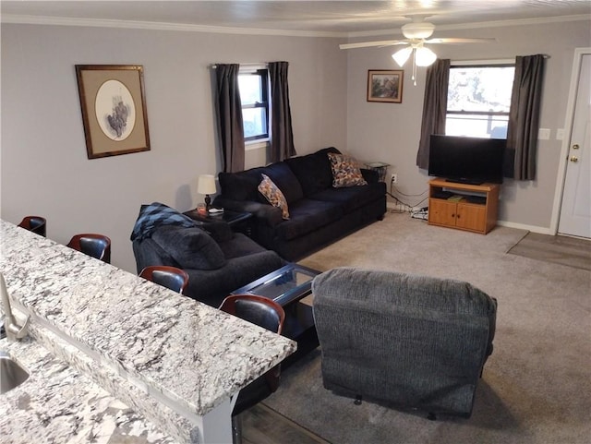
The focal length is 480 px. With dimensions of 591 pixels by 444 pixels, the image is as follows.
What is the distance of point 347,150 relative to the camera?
7312 mm

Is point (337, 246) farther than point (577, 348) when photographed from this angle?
Yes

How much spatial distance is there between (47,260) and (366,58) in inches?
223

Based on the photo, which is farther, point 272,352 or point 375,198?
point 375,198

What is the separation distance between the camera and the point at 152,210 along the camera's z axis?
13.2ft

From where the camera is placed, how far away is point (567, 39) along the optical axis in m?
5.23

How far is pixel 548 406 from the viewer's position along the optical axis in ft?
9.55

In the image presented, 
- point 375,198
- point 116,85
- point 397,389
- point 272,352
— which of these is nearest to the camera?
point 272,352

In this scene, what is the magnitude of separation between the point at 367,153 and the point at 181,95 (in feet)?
10.4

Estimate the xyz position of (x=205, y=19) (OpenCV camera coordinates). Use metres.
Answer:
(-0.79, -1.77, 4.22)

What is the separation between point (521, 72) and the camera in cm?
548

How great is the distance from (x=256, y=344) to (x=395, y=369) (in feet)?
5.07

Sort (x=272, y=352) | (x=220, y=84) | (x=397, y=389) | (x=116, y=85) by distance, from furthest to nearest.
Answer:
(x=220, y=84) > (x=116, y=85) > (x=397, y=389) > (x=272, y=352)

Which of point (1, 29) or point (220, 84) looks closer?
point (1, 29)

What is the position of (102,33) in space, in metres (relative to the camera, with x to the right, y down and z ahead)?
(-1.66, -1.62, 4.13)

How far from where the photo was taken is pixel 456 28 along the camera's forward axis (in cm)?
588

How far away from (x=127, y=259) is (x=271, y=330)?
9.55ft

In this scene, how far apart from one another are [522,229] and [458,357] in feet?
13.3

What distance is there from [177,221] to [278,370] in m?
2.05

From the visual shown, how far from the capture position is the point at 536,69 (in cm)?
539

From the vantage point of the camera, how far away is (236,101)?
523 cm

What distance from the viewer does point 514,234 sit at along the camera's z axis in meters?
5.88

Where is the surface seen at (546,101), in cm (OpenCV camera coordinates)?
(286, -138, 550)
